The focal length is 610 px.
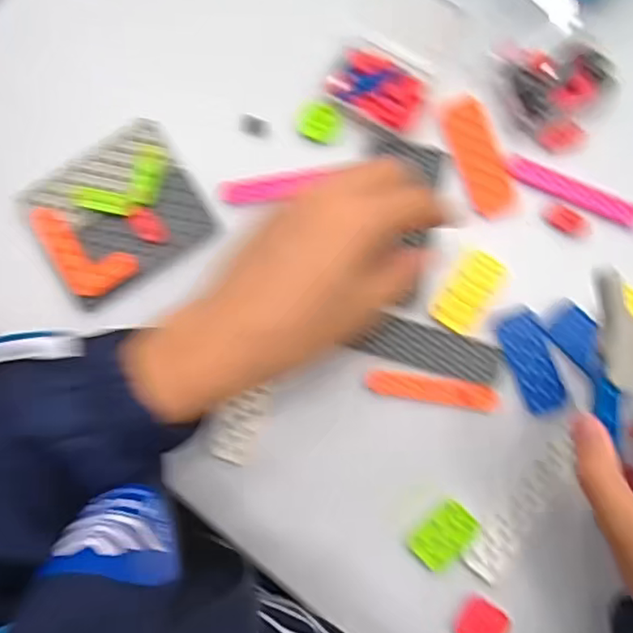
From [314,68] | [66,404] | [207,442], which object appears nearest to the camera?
[66,404]

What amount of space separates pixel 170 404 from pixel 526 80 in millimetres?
294

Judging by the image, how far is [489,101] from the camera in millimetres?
386

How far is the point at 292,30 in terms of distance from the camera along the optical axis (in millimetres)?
433

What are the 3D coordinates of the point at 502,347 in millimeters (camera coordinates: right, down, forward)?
(110, 18, 362)

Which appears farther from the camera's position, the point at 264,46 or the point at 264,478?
the point at 264,46

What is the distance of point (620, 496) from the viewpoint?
0.930 ft

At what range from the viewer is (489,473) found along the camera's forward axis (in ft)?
1.156

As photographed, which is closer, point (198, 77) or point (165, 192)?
point (165, 192)

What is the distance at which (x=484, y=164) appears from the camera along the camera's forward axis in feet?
1.248

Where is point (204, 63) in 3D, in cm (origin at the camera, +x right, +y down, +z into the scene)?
(-8.1, -18.3, 44.7)

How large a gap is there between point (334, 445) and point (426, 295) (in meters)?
0.106

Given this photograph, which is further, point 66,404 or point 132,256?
point 132,256

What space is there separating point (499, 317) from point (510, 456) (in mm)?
81

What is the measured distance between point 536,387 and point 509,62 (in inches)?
7.86

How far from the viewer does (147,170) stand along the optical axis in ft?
1.244

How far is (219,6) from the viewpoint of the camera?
43.2 centimetres

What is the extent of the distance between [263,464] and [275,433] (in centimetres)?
2.0

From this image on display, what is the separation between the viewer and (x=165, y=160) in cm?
38.2

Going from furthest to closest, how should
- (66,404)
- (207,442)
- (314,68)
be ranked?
(314,68) > (207,442) > (66,404)

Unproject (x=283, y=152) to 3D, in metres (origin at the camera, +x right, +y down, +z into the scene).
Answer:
(-0.025, -0.126, 0.473)

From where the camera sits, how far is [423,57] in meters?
0.383

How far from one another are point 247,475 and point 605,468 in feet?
0.633
